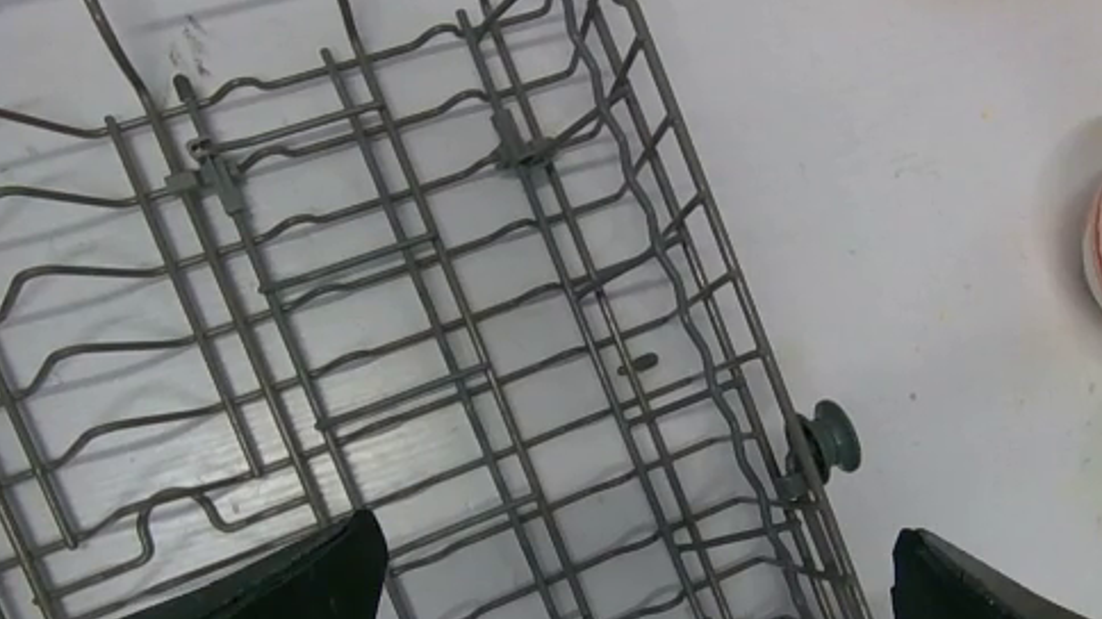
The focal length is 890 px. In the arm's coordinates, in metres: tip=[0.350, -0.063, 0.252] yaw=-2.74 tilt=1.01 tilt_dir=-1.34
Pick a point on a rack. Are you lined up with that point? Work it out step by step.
Rack: at (417, 278)
Spot straight below the gripper: (518, 536)
Offset right in the image ≈ -0.046 m
Offset up in the image ≈ 0.106 m
Image right, in the arm's axes = (cos(yaw), sin(yaw)) = (cos(-2.74), sin(-2.74)) = (-0.920, -0.391)
Image up, in the arm's axes = (-sin(yaw), cos(yaw)) = (0.391, -0.920)
Move = offset right × image right + offset up × image up = -0.046 × (-0.920, -0.391) + 0.106 × (0.391, -0.920) = (0.084, -0.080) m
Goal = tip + move = (0.350, -0.063) + (0.084, -0.080) = (0.434, -0.143) m
Length of the move = √(0.084² + (-0.080)²) = 0.116 m
Lined up (within 0.02 m)? 0.116 ≥ 0.02, so no
